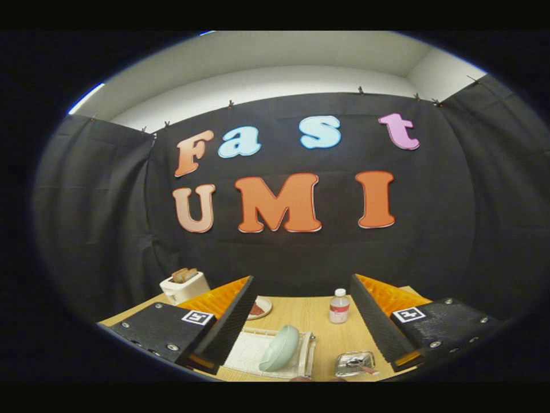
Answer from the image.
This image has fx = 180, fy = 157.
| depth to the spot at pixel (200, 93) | 0.835 m. |
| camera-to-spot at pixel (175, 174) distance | 0.819 m. |
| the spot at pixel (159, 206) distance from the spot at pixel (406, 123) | 1.277 m. |
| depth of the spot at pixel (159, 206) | 0.828 m. |
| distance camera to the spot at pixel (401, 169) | 0.587 m. |
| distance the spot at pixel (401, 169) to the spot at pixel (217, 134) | 0.811 m. |
